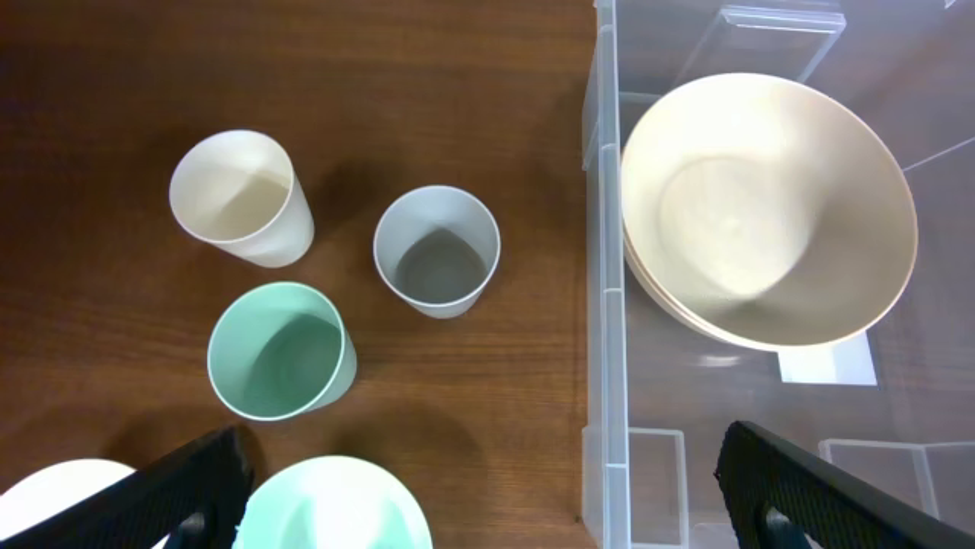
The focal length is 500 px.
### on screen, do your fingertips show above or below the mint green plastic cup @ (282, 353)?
Below.

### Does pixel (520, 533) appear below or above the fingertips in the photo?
Below.

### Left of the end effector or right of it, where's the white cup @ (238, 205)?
Left.

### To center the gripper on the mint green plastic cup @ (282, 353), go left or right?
Left.

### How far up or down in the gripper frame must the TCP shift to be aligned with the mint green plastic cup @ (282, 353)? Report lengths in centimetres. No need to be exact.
Down 13 cm.

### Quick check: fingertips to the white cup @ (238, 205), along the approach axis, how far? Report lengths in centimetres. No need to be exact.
Roughly 27 cm.

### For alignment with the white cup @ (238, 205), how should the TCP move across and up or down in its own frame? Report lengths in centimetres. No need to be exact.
Left 18 cm; down 4 cm.

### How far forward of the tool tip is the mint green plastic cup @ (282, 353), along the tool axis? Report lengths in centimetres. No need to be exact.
Roughly 22 cm.

